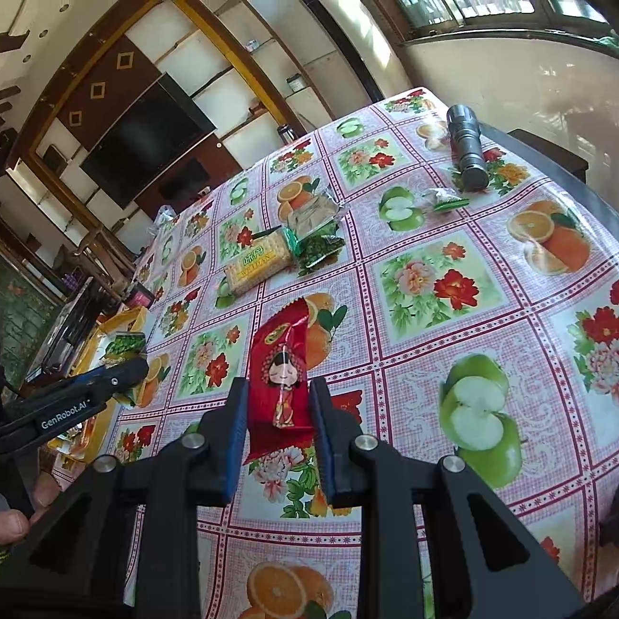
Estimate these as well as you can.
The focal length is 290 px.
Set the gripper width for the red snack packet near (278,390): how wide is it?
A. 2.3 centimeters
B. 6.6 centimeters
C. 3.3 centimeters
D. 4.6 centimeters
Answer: A
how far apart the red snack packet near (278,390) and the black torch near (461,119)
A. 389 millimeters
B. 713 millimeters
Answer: A
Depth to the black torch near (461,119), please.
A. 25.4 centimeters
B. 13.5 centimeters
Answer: A
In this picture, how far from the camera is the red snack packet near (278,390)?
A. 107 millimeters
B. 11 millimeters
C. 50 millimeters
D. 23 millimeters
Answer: A
